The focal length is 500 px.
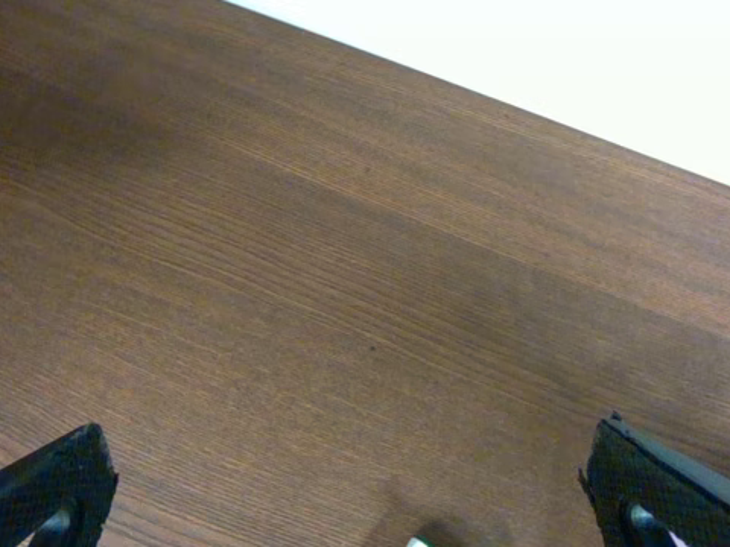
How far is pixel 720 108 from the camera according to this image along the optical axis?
1.278ft

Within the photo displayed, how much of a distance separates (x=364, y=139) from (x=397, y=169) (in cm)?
3.9

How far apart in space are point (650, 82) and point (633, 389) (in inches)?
9.37

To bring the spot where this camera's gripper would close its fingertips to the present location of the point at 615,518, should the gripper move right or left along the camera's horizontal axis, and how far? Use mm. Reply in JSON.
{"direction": "right", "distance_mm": 47}

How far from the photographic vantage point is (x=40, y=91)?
0.393m

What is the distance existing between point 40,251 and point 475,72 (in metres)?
0.378

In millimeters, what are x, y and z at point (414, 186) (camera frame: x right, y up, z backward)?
(40, 71, -404)

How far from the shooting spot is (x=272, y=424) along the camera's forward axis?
1.051 ft

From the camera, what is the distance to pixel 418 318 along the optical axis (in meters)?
0.362

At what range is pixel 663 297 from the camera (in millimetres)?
395

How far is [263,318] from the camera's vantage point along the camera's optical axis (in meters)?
0.347

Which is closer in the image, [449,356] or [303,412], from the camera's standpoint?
[303,412]

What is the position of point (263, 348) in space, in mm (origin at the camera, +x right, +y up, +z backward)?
(-70, -52, -338)

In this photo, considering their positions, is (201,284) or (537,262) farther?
(537,262)

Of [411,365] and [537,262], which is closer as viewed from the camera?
[411,365]

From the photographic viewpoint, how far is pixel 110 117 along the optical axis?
1.288ft

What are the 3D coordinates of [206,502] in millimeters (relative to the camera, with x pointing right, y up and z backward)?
(-97, -140, -298)

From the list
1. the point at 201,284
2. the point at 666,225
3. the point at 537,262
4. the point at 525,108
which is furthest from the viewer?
the point at 525,108

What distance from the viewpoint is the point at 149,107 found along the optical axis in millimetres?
401

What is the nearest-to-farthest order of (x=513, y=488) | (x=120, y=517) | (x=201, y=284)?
(x=120, y=517) < (x=513, y=488) < (x=201, y=284)

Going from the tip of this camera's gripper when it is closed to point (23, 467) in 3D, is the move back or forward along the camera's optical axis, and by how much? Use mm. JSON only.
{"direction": "back", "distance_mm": 22}

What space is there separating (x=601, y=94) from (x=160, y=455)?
0.433 meters

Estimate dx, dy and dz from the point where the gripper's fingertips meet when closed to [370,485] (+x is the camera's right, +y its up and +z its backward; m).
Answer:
(0.006, -0.101, -0.219)

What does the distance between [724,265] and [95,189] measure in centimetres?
50.9

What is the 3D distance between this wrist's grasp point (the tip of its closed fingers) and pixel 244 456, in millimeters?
243

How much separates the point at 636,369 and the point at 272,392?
0.266 meters

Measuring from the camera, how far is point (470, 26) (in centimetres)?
39.9
